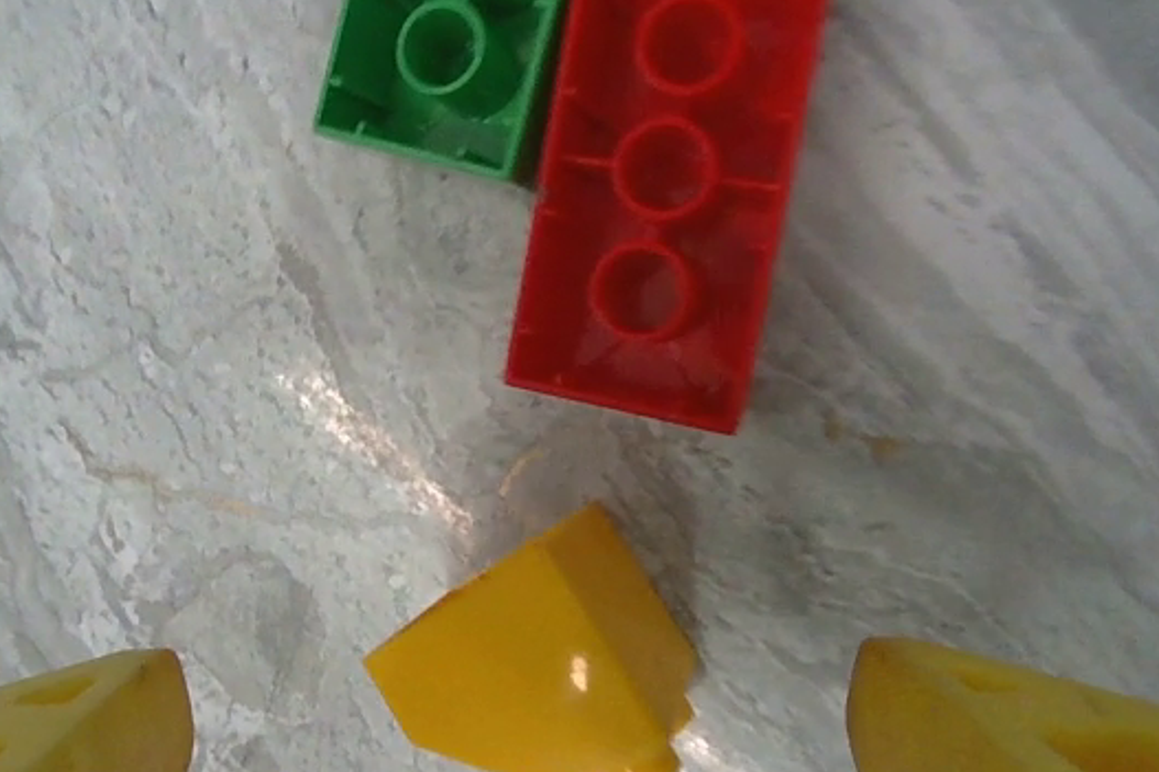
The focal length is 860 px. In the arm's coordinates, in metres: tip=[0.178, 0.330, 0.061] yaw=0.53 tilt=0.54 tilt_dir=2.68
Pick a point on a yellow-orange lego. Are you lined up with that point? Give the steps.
Yellow-orange lego: pixel (544, 674)
Where the gripper would land: (554, 647)
Gap right in the picture: about -0.001 m
Gap up in the picture: about -0.004 m
Picture right, in the arm's axes = (cos(yaw), sin(yaw)) = (cos(0.53), sin(0.53)) = (0.863, 0.506)
Picture up, in the arm's axes = (-sin(yaw), cos(yaw)) = (-0.506, 0.863)
Move = gap right * picture right + gap up * picture up = -0.001 * (0.863, 0.506) + (-0.004) * (-0.506, 0.863) = (0.001, -0.004) m
New position = tip + move = (0.178, 0.330) + (0.001, -0.004) = (0.179, 0.326) m
Length of the move = sqrt(0.001^2 + (-0.004)^2) = 0.004 m
Lined up (within 0.02 m)? 0.004 < 0.02, so yes
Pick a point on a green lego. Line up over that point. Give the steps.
Green lego: pixel (443, 64)
Where the gripper would land: (554, 647)
Gap right in the picture: about -0.020 m
Gap up in the picture: about 0.080 m
Picture right, in the arm's axes = (cos(yaw), sin(yaw)) = (cos(0.53), sin(0.53)) = (0.863, 0.506)
Picture up, in the arm's axes = (-sin(yaw), cos(yaw)) = (-0.506, 0.863)
Move = gap right * picture right + gap up * picture up = -0.020 * (0.863, 0.506) + 0.080 * (-0.506, 0.863) = (-0.058, 0.059) m
New position = tip + move = (0.178, 0.330) + (-0.058, 0.059) = (0.120, 0.389) m
Length of the move = sqrt((-0.058)^2 + 0.059^2) = 0.083 m
Lined up to begin with (within 0.02 m)? 0.083 >= 0.02, so no
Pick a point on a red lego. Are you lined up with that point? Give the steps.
Red lego: pixel (696, 14)
Where the gripper would land: (554, 647)
Gap right in the picture: about 0.018 m
Gap up in the picture: about 0.080 m
Picture right, in the arm's axes = (cos(yaw), sin(yaw)) = (cos(0.53), sin(0.53)) = (0.863, 0.506)
Picture up, in the arm's axes = (-sin(yaw), cos(yaw)) = (-0.506, 0.863)
Move = gap right * picture right + gap up * picture up = 0.018 * (0.863, 0.506) + 0.080 * (-0.506, 0.863) = (-0.025, 0.078) m
New position = tip + move = (0.178, 0.330) + (-0.025, 0.078) = (0.153, 0.408) m
Length of the move = sqrt((-0.025)^2 + 0.078^2) = 0.082 m
Lined up (within 0.02 m)? 0.082 >= 0.02, so no
